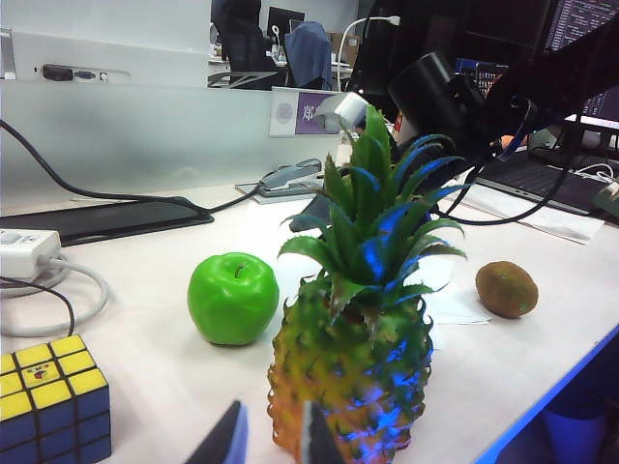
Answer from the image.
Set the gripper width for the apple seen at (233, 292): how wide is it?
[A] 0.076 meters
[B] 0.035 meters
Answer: A
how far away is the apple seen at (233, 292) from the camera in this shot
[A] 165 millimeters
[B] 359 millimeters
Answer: B
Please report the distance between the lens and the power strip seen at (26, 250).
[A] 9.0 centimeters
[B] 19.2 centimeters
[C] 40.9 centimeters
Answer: C
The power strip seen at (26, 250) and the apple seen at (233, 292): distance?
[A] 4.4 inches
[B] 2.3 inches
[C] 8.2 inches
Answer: C
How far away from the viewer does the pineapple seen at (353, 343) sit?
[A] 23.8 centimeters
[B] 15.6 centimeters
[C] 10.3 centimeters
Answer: A
